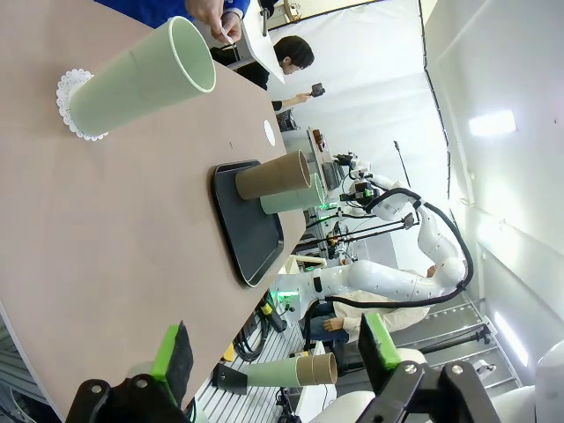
how about the brown cup @ (x=274, y=174), is it farther than 17 in from the camera
Yes or no? Yes
What's the depth to the tray @ (x=251, y=239)? Around 28.4 in
Tell me the distance from the viewpoint to the point at (x=508, y=315). Around 117.9 in
Which is nearer in depth, the point at (x=300, y=197) or the point at (x=398, y=275)? The point at (x=300, y=197)
Estimate how far from the lens the point at (x=435, y=329) is. Around 150.6 in
